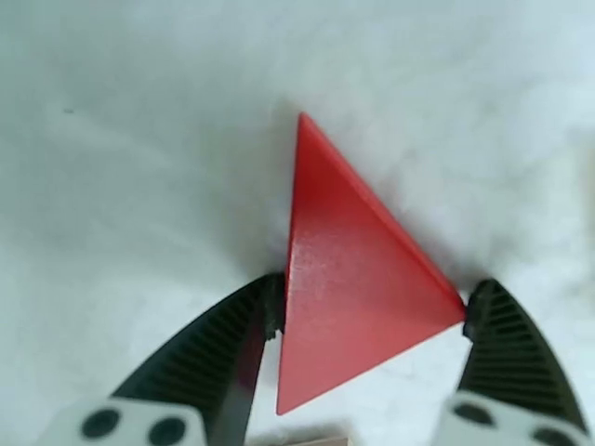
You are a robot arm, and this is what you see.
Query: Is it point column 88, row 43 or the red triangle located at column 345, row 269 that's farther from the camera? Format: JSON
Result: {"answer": "red triangle located at column 345, row 269"}
